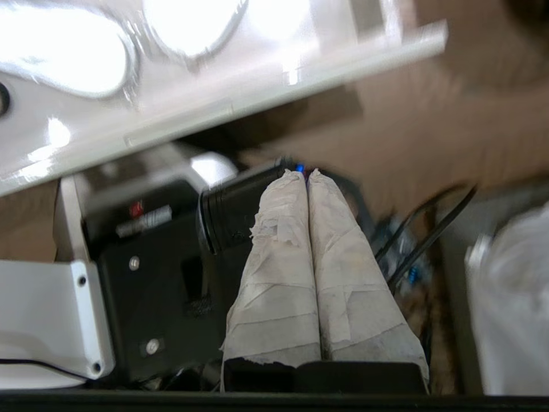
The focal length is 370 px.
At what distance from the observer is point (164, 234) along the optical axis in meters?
0.40

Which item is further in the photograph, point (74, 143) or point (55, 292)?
point (74, 143)

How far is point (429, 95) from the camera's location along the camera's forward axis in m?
0.90

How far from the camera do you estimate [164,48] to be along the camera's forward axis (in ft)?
1.71

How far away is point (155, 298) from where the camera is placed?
0.38 m

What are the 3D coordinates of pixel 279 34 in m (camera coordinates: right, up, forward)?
(0.006, 0.242, 0.516)

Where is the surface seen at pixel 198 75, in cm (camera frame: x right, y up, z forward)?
(-11.2, 19.1, 53.5)

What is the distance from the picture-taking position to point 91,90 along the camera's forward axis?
1.747 feet

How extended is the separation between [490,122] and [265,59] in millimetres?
687

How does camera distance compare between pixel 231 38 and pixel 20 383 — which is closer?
pixel 20 383

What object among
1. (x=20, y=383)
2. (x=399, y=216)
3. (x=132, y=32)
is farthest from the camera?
(x=399, y=216)

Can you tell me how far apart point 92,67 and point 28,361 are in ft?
1.30

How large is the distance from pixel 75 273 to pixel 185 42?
34.1 cm

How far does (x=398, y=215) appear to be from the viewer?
100.3 centimetres

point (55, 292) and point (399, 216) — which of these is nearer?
point (55, 292)

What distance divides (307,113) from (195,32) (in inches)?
17.96

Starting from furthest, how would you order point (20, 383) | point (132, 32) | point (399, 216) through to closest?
point (399, 216) > point (132, 32) > point (20, 383)

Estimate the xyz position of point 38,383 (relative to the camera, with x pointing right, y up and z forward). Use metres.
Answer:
(-0.211, -0.158, 0.321)

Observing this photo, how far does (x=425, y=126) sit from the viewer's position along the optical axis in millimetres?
930

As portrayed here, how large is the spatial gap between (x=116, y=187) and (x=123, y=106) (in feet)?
0.82

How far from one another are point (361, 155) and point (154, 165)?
52.2 cm

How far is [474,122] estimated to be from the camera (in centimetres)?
92.5

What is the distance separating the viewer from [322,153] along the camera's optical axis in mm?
960
